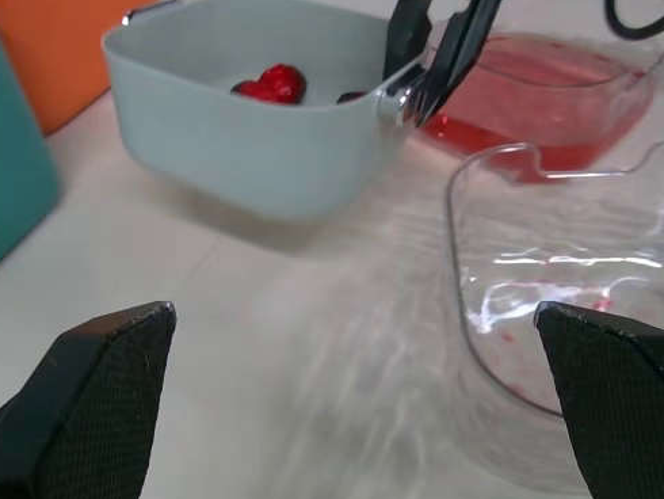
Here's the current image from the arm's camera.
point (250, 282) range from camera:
32 cm
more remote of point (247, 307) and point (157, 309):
point (247, 307)
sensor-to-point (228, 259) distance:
33 cm
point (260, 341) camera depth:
29 cm
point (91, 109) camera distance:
48 cm
